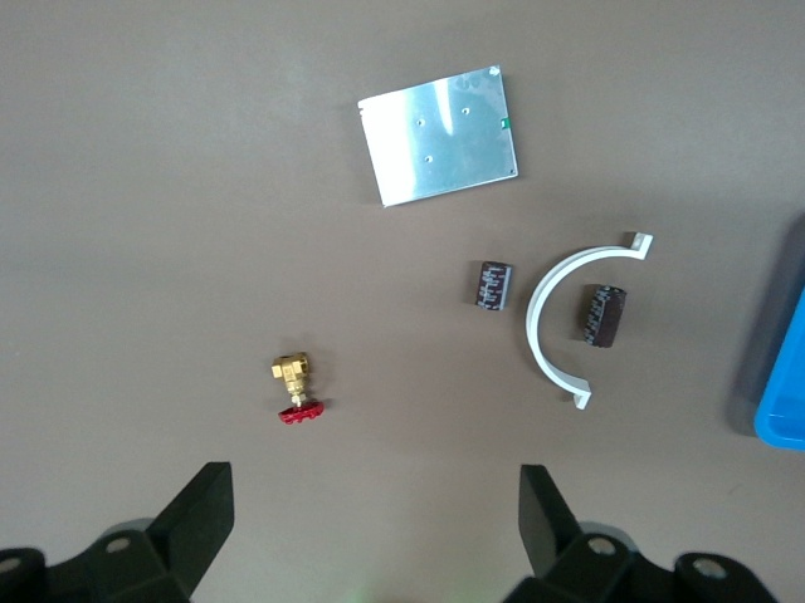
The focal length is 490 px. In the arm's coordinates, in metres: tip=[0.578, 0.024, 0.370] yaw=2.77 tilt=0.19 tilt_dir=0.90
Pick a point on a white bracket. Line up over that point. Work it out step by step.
White bracket: at (571, 383)
Spot straight below the gripper: (416, 271)
Gap right in the image ≈ 0.169 m
Gap up in the image ≈ -0.121 m
Image right, in the arm's axes = (cos(yaw), sin(yaw)) = (cos(2.77), sin(2.77)) = (-0.932, 0.363)
Image up, in the arm's axes = (-sin(yaw), cos(yaw)) = (-0.363, -0.932)
Move = gap right · image right + gap up · image up = 0.169 · (-0.932, 0.363) + (-0.121) · (-0.363, -0.932) = (-0.114, 0.174) m
Goal = tip + move = (0.578, 0.024) + (-0.114, 0.174) = (0.464, 0.198) m
Distance to move = √((-0.114)² + 0.174²) = 0.208 m
Lined up before the move (within 0.02 m)? 0.208 ≥ 0.02, so no
